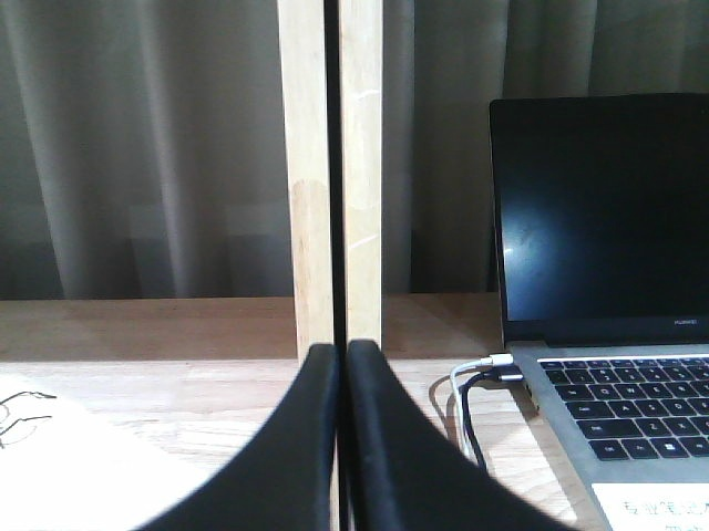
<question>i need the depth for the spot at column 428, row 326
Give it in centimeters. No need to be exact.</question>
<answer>About 52 cm.</answer>
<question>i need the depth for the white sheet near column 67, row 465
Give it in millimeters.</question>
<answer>It's roughly 360 mm from the lens.</answer>
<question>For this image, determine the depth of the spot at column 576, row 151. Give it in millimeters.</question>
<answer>About 482 mm.</answer>
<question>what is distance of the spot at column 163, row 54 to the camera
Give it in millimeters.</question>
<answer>Close to 580 mm.</answer>
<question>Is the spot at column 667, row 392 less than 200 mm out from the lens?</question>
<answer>nope</answer>
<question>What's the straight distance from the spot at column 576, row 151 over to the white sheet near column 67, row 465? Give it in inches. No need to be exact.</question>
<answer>18 in or so.</answer>
